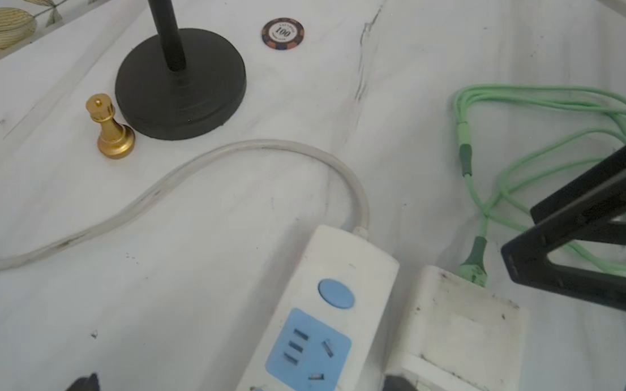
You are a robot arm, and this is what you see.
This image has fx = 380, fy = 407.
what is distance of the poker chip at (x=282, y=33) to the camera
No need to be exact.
36 centimetres.

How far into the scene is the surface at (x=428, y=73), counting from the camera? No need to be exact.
34 centimetres.

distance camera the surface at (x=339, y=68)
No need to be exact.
34 centimetres.

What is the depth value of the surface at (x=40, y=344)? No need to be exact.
21 centimetres.

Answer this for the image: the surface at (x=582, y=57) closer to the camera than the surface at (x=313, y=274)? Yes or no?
No.

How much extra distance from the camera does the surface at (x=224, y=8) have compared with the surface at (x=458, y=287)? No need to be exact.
15 centimetres.

